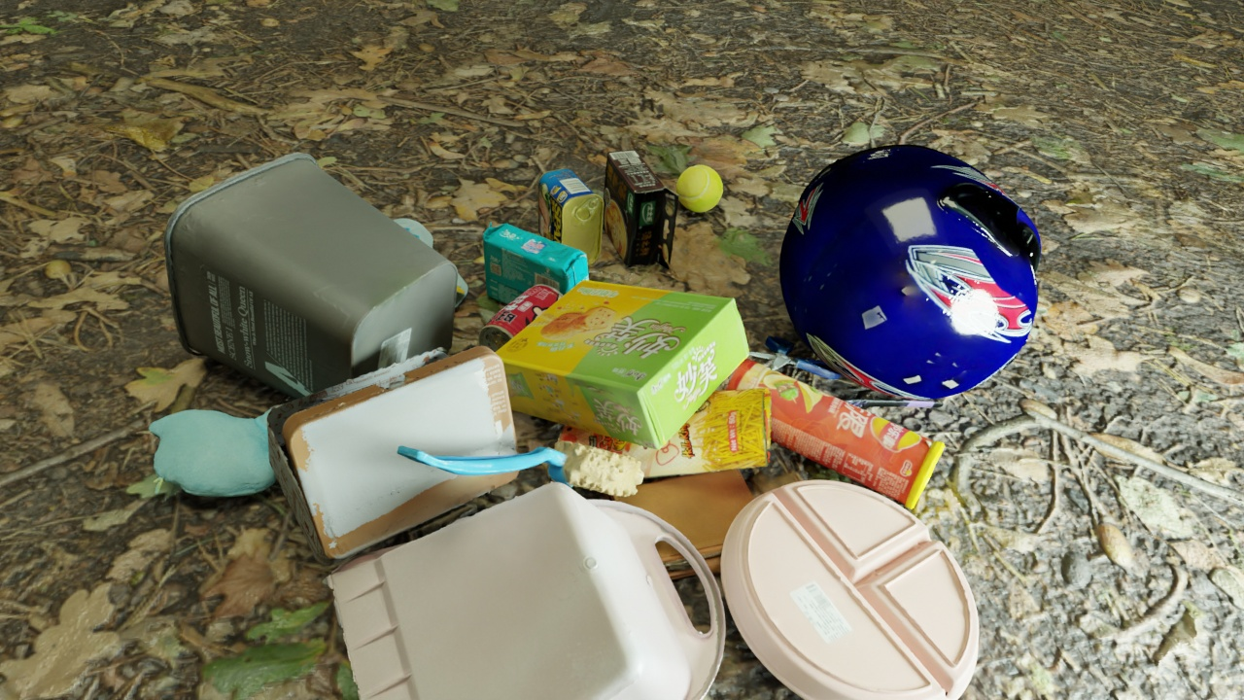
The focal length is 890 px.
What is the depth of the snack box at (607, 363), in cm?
88.4
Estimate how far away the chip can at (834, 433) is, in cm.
89.4
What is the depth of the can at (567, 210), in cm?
113.6
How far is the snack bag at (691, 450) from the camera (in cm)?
86.8
